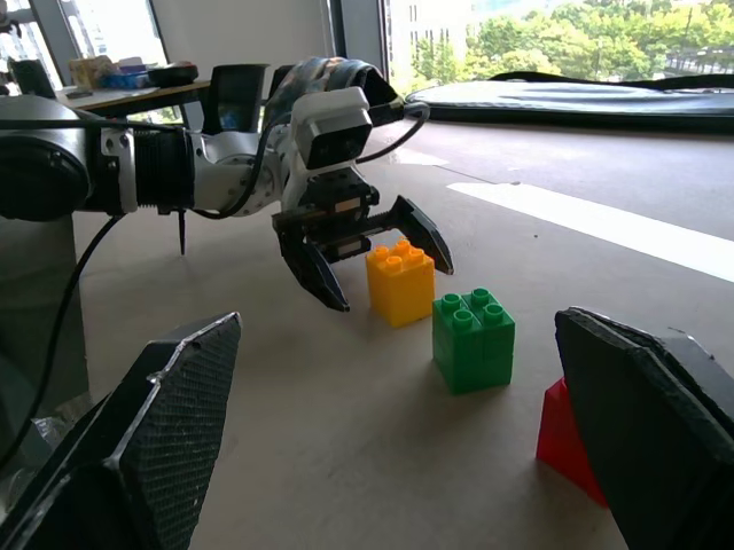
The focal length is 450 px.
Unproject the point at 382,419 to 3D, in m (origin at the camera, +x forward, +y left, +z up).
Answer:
(0.215, -0.010, -0.067)

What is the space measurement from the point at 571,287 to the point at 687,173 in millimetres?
249

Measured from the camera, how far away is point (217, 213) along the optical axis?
37.5cm

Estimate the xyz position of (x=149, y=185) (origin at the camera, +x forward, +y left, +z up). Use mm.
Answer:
(328, 154, 69)

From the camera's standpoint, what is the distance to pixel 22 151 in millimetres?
265

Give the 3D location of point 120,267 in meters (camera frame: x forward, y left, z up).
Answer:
(0.387, 0.206, 0.010)

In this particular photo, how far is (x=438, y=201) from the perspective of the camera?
0.440 meters

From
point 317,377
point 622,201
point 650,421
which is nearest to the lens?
point 650,421

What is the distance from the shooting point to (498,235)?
361 mm

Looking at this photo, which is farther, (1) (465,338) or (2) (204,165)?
(2) (204,165)

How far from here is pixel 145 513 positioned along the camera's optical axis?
0.061 m

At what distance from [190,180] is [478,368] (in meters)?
0.248

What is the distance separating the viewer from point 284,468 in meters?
0.197

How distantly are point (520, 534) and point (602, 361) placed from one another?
0.113 meters

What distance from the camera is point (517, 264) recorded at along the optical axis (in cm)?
32.0

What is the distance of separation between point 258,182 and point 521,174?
11.02 inches

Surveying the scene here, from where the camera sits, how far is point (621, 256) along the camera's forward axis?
0.314m

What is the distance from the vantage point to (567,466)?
17.6 cm

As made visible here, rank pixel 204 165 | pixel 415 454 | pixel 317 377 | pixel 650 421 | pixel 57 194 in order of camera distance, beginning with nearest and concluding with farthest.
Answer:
pixel 650 421
pixel 415 454
pixel 317 377
pixel 57 194
pixel 204 165

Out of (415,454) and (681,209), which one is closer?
(415,454)

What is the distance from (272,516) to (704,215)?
37.9cm

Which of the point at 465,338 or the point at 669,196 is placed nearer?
the point at 465,338

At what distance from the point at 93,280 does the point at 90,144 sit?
12.2 cm
